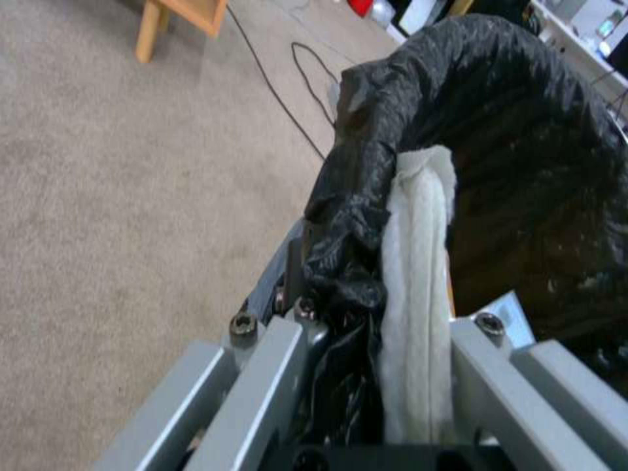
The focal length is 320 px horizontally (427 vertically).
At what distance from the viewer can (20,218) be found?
1.555 feet

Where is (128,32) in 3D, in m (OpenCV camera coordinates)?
(-0.495, -0.401, 0.827)

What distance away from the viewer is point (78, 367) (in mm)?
429

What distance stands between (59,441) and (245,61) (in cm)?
97.7

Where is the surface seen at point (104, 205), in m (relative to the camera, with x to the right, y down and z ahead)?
(-0.378, -0.039, 0.562)

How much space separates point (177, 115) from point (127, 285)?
39.1cm

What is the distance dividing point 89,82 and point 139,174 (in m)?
0.208

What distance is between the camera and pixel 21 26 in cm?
64.2

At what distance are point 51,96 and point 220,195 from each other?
0.345 meters

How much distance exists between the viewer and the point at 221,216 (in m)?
0.710

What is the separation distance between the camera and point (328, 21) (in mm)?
1959

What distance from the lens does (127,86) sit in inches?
28.79

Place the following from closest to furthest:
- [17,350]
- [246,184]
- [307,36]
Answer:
[17,350], [246,184], [307,36]

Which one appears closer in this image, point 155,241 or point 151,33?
point 155,241

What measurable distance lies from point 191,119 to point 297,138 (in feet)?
1.206

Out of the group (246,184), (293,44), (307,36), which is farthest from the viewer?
(307,36)

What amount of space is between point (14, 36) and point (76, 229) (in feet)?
1.214

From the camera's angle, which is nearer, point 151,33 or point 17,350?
point 17,350

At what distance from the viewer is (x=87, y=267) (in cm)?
49.6

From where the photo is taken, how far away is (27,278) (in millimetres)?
444

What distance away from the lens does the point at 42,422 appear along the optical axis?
383mm

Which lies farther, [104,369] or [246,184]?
[246,184]

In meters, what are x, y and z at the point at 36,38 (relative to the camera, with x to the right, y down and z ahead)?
(-0.581, -0.305, 0.649)
